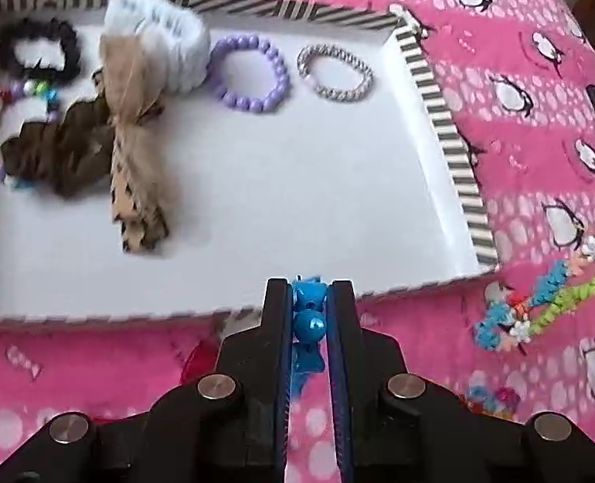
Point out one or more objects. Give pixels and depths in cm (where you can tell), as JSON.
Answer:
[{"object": "black beaded bracelet", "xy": [39, 47]}, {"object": "bright blue loom-band bracelet", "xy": [310, 320]}, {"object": "silver-white bracelet", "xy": [337, 73]}, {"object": "dark brown fabric scrunchie", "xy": [65, 154], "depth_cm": 24.5}, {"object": "white ribbed scrunchie", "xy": [165, 38], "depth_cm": 26.6}, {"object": "beige ribboned hair tie", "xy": [134, 142]}]

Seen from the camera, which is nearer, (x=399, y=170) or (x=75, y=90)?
(x=75, y=90)

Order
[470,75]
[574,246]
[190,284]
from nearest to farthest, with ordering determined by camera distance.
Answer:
[190,284] < [574,246] < [470,75]

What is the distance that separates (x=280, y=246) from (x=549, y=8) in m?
0.498

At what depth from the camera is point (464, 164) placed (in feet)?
1.039

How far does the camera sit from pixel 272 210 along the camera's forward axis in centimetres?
29.6

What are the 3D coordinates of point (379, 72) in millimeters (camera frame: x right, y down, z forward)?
(69, -139, 373)

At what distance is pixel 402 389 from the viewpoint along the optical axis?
0.079 metres

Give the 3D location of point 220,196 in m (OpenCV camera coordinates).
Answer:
(-0.047, -0.027, 0.289)

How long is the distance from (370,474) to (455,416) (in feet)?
0.054

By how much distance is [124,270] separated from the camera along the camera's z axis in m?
0.254

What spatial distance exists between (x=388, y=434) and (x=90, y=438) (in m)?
0.048

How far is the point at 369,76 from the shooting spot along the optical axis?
0.358m

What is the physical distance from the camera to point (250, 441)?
7.2cm

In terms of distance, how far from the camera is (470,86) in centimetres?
41.0

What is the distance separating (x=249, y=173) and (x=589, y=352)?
1.017 feet

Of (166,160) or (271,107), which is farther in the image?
(271,107)

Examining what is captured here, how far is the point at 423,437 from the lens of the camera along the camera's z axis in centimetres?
6.8
